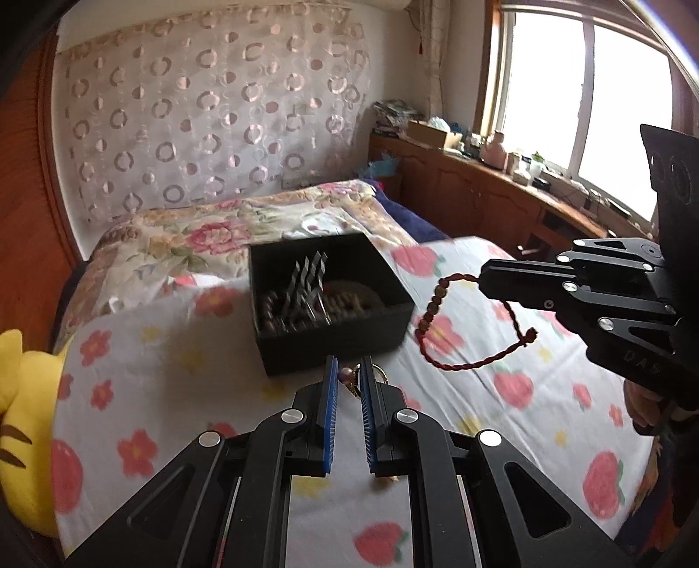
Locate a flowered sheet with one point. x=459, y=415
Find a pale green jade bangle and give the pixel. This image doesn't seem to have a pale green jade bangle in it.
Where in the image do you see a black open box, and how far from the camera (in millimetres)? x=337, y=341, 204 millimeters
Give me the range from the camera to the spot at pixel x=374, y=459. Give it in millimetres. 67 millimeters
